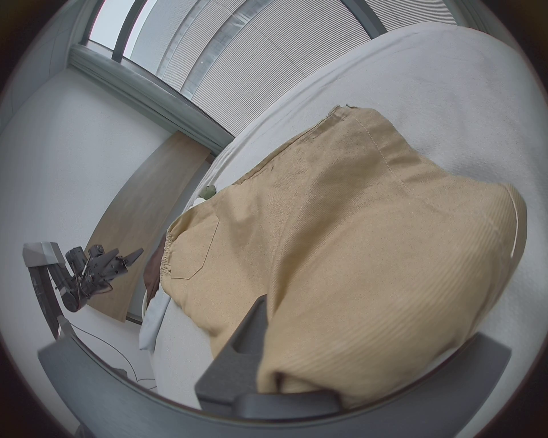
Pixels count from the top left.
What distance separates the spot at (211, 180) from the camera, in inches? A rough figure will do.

Roughly 24 inches.

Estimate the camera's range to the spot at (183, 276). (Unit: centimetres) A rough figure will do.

Close to 21 centimetres.

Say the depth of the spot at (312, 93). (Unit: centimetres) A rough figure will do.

30 centimetres.

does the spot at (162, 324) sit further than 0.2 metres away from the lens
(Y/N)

Y

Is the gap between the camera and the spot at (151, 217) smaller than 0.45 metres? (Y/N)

N

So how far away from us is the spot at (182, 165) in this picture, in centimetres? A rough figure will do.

Approximately 105 centimetres.

